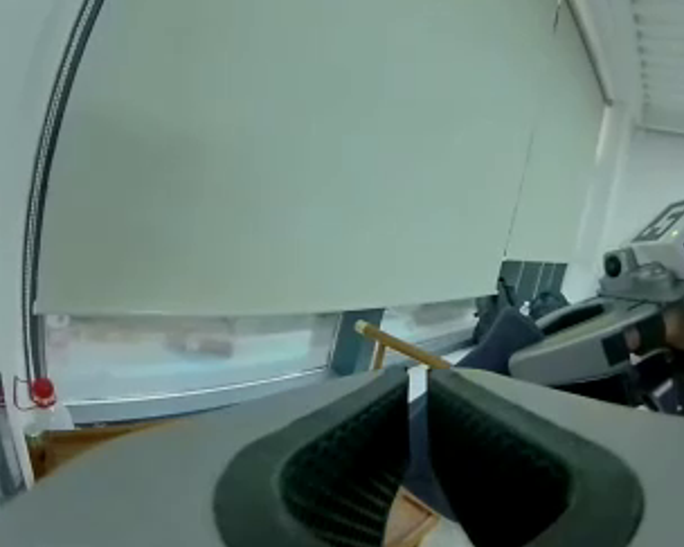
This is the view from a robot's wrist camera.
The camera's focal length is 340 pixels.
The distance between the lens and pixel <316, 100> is 27.8 in.
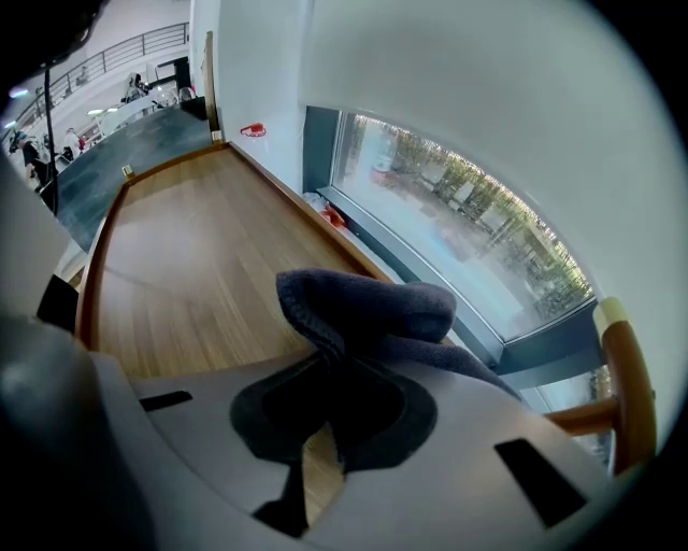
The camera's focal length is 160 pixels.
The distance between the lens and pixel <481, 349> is 13.5 in.
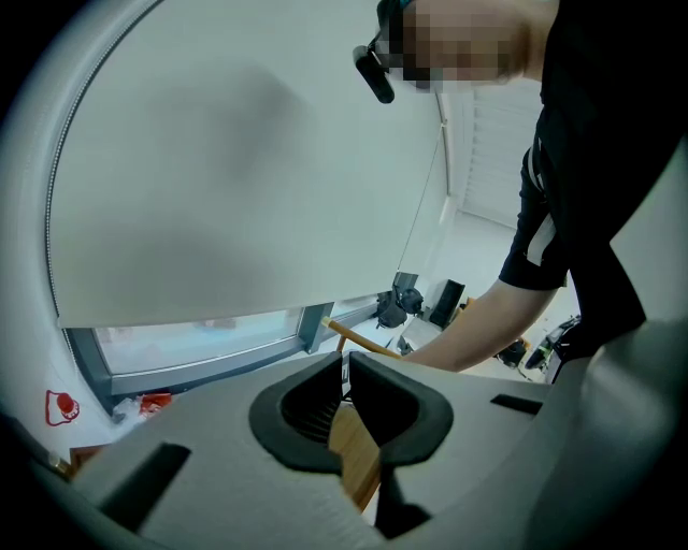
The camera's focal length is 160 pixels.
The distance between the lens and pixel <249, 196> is 11.9 in.
